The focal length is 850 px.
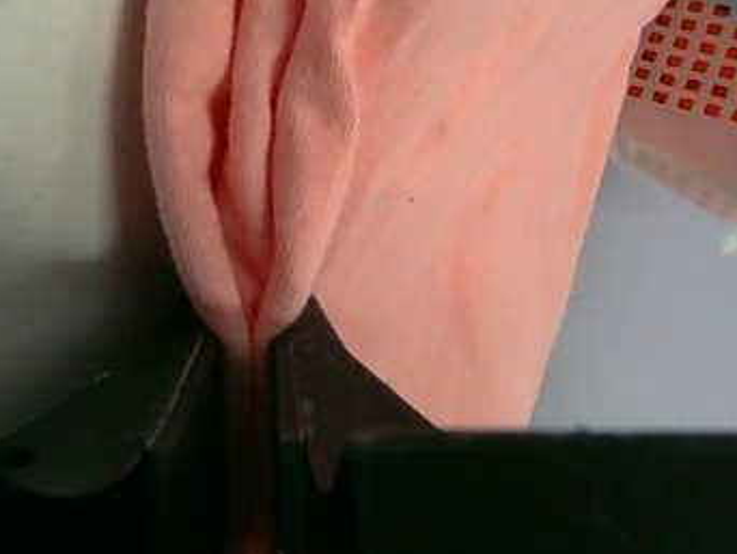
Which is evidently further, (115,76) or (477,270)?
(477,270)

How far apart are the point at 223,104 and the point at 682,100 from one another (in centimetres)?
40.9

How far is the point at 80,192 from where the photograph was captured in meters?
0.101

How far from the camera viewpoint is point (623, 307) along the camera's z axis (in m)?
0.765

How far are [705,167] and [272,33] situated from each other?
409 mm

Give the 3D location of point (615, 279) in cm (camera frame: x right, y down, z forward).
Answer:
(21.4, 0.0, 76.5)

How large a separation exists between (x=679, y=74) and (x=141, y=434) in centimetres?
44.5

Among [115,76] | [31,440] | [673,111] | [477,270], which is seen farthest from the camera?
[673,111]

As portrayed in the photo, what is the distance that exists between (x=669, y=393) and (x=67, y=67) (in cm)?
74.2

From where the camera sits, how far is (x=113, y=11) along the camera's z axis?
0.307ft

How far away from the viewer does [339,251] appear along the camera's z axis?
148mm

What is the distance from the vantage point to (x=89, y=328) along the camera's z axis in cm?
11.4

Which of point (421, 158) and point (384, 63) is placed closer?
point (384, 63)

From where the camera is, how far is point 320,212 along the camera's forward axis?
0.121 metres

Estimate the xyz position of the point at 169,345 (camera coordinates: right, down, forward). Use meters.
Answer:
(-0.026, 0.009, 0.107)

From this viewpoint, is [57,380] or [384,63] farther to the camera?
[384,63]

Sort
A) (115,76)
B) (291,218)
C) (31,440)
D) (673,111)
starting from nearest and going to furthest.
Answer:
(31,440)
(115,76)
(291,218)
(673,111)

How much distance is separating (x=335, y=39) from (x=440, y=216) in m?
0.070

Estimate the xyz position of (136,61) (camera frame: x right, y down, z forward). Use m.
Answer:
(-0.029, -0.027, 0.101)

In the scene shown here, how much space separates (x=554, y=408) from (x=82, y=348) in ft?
2.359

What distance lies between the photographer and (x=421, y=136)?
0.157 metres

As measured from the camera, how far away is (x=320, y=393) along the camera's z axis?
0.093 m

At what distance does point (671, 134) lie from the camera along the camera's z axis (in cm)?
47.4
